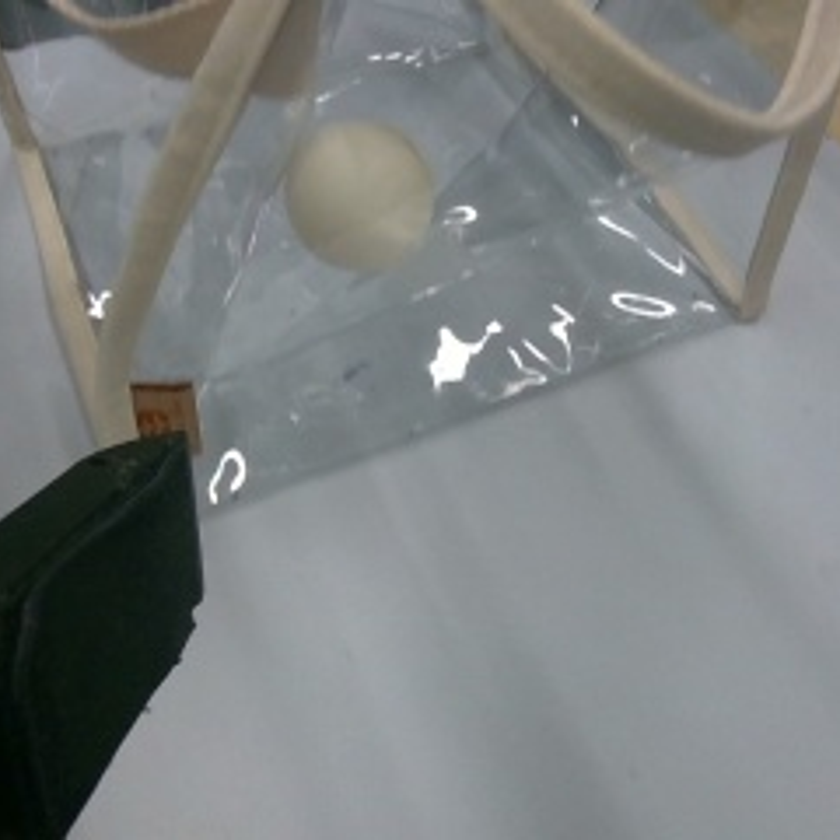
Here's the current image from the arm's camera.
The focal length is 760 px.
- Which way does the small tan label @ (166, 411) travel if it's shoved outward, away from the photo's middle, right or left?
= left
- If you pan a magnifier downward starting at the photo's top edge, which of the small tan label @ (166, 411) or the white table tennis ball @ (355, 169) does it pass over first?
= the white table tennis ball
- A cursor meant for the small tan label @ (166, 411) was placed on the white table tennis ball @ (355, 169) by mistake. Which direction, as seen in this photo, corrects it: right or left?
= left
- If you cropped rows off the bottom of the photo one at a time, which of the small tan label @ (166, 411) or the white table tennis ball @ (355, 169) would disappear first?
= the small tan label
